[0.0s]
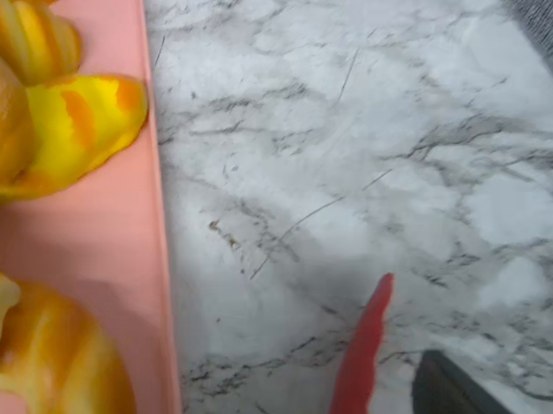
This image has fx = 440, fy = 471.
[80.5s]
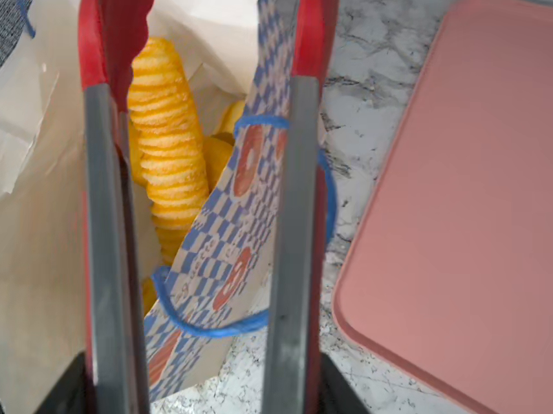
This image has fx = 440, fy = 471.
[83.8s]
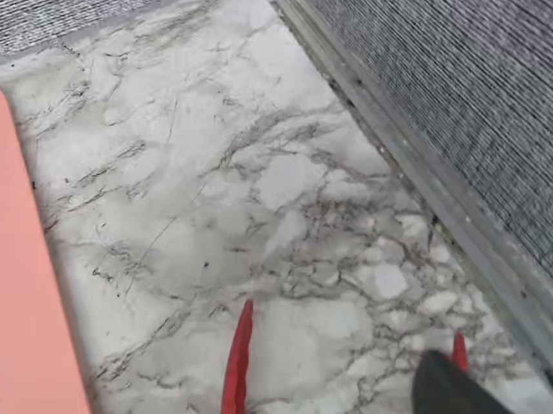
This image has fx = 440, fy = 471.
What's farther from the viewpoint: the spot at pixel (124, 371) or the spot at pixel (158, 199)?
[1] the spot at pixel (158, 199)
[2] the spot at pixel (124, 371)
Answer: [1]
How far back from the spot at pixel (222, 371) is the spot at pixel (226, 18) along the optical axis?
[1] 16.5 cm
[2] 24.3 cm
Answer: [1]
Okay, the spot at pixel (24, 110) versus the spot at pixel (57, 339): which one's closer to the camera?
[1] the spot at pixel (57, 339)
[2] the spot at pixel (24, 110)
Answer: [1]
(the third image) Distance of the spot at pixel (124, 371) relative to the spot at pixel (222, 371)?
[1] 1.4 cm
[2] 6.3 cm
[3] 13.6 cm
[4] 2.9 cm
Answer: [2]
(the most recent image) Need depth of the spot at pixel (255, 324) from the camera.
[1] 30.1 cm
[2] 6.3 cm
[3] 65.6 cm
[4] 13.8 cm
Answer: [1]
